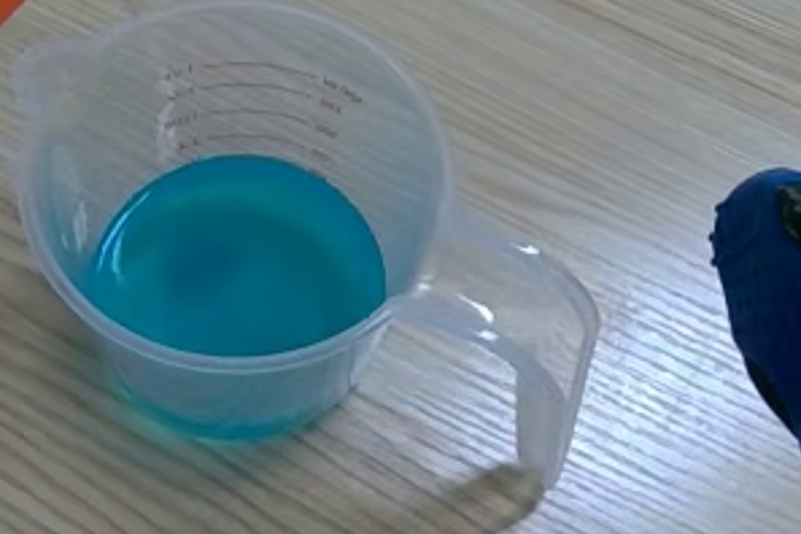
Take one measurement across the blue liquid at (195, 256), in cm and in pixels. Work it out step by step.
Physical size ≈ 7.7 cm
Endpoints: (95, 256), (378, 256)
Size in the image = 378 - 95 = 283 px
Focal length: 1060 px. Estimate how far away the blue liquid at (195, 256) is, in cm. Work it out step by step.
Distance = focal length * physical size / size in the image = 1060 * 7.7 / 283 = 28.8 cm
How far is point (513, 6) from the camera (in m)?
0.378
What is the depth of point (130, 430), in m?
0.286
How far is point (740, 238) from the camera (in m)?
0.109
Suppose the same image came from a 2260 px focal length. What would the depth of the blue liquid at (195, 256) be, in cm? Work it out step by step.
Distance = focal length * physical size / size in the image = 2260 * 7.7 / 283 = 61.5 cm
